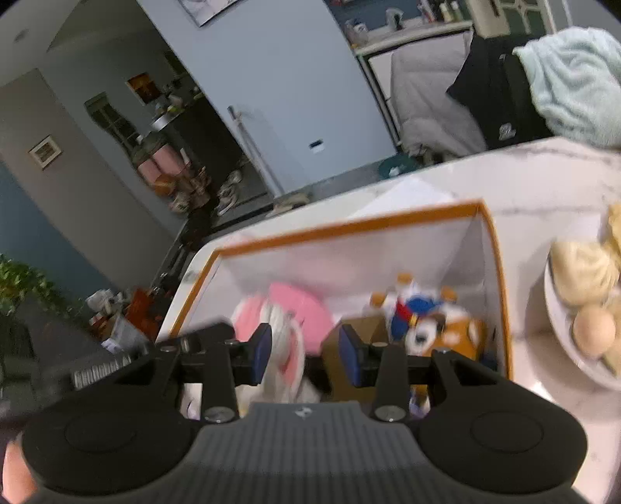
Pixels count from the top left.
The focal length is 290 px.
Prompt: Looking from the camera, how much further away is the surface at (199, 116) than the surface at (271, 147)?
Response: The surface at (199, 116) is farther by 3.1 feet.

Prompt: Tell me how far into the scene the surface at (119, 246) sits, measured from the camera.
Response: It's roughly 6.6 feet from the lens.

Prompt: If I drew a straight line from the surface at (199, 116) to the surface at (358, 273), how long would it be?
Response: I get 10.3 feet.

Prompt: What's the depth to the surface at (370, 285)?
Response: The surface at (370, 285) sits about 1.0 feet away.

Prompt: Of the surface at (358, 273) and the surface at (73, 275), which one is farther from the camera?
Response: The surface at (73, 275).

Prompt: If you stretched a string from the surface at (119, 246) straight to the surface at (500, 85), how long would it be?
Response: They're about 8.2 feet apart.

